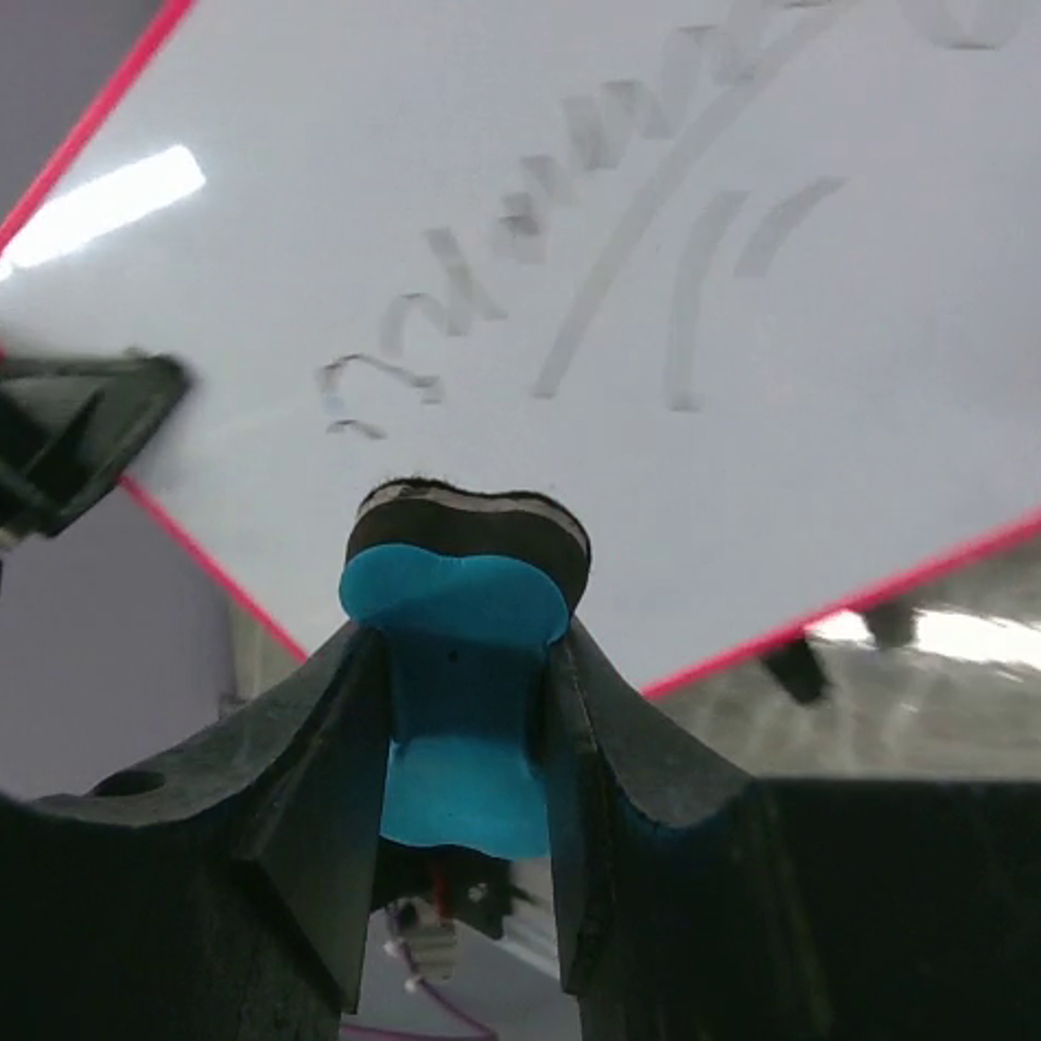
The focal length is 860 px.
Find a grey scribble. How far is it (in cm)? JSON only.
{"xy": [716, 217], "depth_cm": 27.0}
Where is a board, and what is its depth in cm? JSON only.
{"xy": [794, 289], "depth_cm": 27.4}
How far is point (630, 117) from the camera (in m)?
0.260
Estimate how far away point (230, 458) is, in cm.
34.2
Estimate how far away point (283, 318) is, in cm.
30.5
